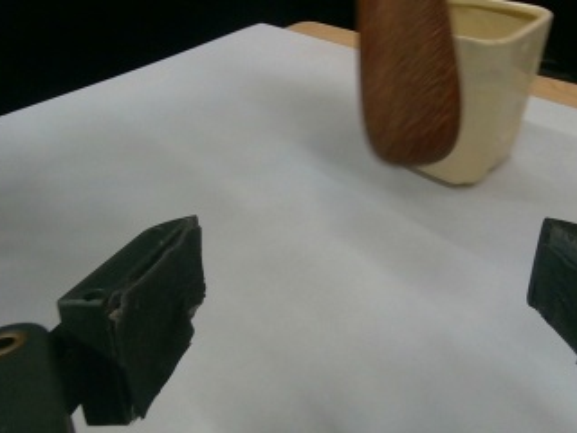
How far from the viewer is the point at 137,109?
44.8 cm

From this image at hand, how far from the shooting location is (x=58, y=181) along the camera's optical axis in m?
0.361

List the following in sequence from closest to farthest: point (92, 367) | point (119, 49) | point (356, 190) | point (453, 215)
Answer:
point (92, 367) → point (453, 215) → point (356, 190) → point (119, 49)

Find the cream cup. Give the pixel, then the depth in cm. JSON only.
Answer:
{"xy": [493, 89], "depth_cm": 22.6}

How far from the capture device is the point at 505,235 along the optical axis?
0.799 ft

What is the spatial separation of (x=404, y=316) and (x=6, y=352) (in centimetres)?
18.8

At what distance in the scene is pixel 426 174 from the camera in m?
0.300

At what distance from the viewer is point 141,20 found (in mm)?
685

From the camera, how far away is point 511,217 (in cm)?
25.5

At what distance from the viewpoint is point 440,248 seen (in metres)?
0.244

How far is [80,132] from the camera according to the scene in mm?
424

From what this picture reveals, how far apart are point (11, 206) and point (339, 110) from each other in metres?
0.298

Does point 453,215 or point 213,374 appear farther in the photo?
point 453,215

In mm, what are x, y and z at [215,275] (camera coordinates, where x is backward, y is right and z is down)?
(-255, -46, 37)

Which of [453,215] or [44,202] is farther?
[44,202]

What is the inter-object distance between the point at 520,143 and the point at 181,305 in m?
0.329

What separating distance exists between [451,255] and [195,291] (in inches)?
7.62

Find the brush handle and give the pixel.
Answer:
(408, 82)

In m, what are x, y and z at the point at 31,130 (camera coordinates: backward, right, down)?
(-0.439, -0.269, -0.091)
